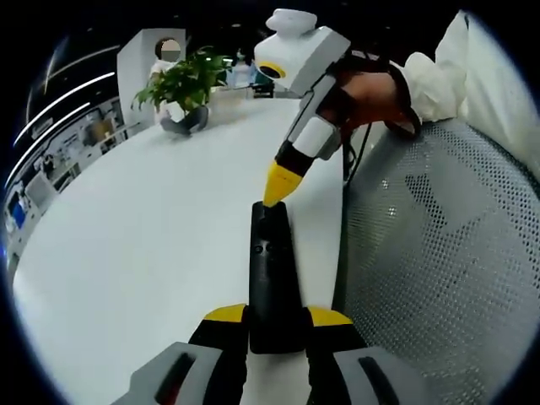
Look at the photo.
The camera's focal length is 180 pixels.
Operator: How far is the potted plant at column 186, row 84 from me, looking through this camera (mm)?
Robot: Around 412mm.
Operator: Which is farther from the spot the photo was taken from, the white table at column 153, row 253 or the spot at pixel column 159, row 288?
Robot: It would be the white table at column 153, row 253.
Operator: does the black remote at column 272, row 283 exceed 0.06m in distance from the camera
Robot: Yes.
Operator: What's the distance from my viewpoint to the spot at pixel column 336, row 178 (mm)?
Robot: Around 262mm.
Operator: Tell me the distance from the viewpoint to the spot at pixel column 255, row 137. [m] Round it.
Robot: It's about 0.40m away.
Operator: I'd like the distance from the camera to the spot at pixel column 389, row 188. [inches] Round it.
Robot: Depth: 6in.
